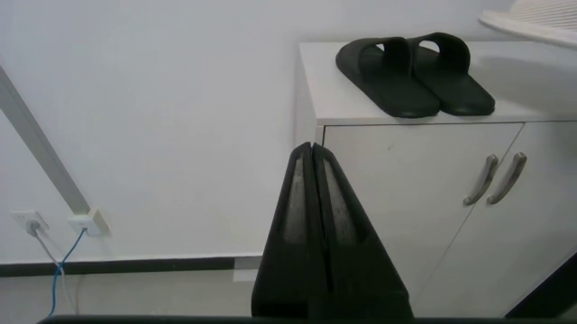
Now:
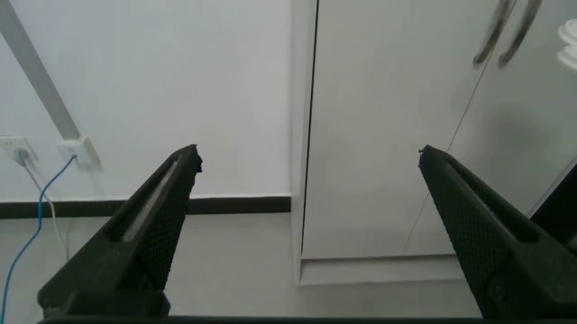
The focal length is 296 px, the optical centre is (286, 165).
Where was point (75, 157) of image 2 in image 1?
[85, 229]
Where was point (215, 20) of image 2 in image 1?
[220, 117]
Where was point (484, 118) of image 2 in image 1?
[473, 238]
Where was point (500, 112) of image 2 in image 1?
[487, 233]
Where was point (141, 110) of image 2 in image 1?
[149, 189]
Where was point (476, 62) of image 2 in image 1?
[466, 204]
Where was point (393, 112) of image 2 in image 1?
[389, 238]
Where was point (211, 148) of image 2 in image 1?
[215, 217]
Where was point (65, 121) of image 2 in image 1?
[75, 199]
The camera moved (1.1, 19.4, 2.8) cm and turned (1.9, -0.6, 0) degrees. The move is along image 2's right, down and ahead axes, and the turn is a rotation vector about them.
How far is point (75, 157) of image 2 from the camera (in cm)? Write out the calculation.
Match in image 1: (85, 229)
Lens distortion: small
With the camera's turn undone = (85, 229) rotated by (-1.9, 0.6, 0) degrees = (88, 239)
Shift in y = 239 - 157 = 82 px
Pixels from centre = 239 - 165 = 74 px
Depth = (focal length × move down - pixels from centre × move ahead) / shift = (296 × 19.4 - 74 × 2.8) / 82 = (5742.4 - 207.2) / 82 = 5535.2 / 82 = 67.5 cm
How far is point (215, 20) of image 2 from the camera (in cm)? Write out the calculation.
Match in image 1: (220, 117)
Lens distortion: small
With the camera's turn undone = (220, 117) rotated by (-1.9, 0.6, 0) degrees = (224, 127)
Shift in y = 127 - 20 = 107 px
Pixels from centre = 127 - 165 = -38 px
Depth = (focal length × move down - pixels from centre × move ahead) / shift = (296 × 19.4 - (-38) × 2.8) / 107 = (5742.4 - (-106.4)) / 107 = 5848.8 / 107 = 54.7 cm
